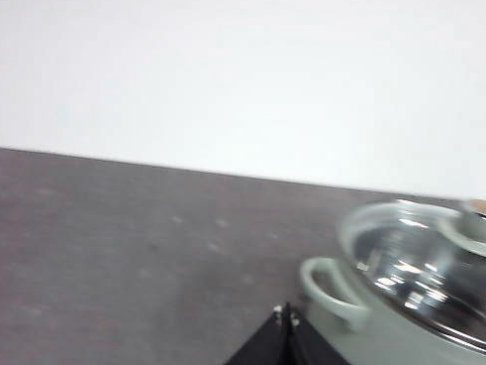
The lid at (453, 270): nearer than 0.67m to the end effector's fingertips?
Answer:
Yes
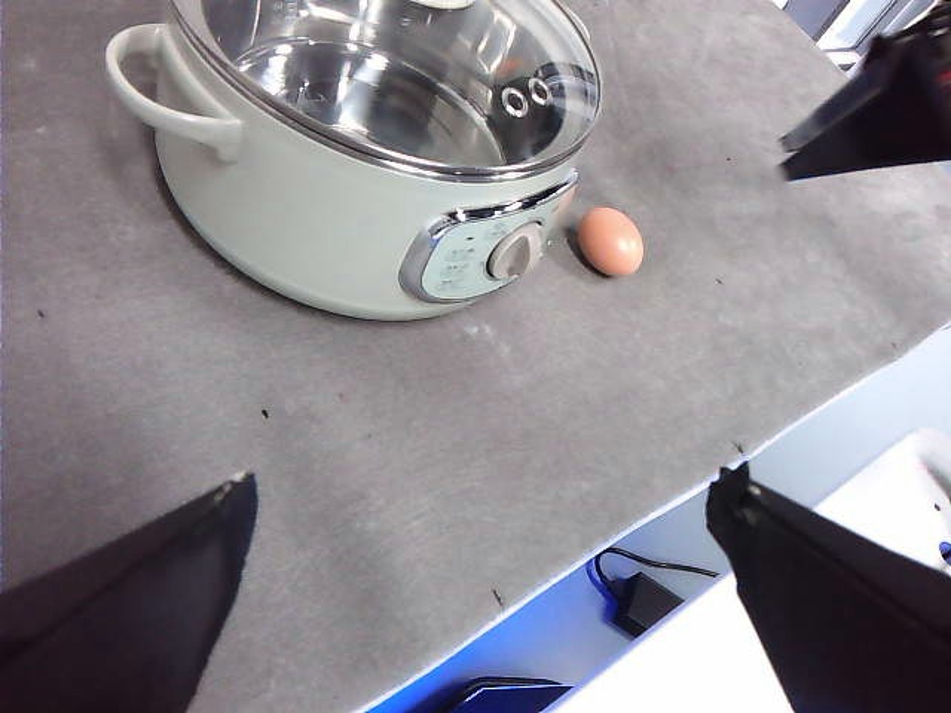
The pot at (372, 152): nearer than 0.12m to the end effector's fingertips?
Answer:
No
